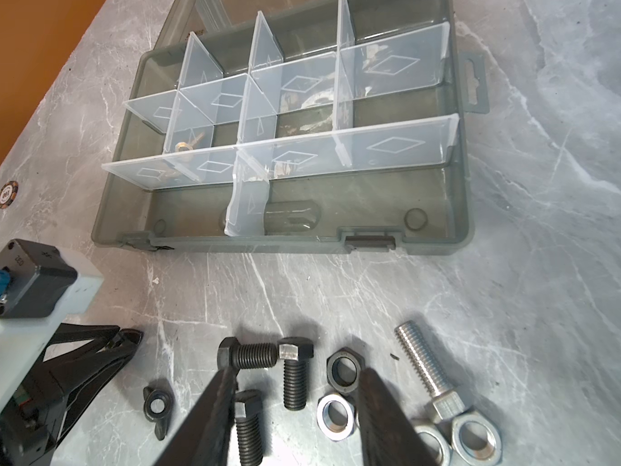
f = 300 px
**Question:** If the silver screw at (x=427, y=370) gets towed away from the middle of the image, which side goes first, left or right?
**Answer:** Right.

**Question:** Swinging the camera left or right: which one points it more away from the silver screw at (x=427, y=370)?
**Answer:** Left.

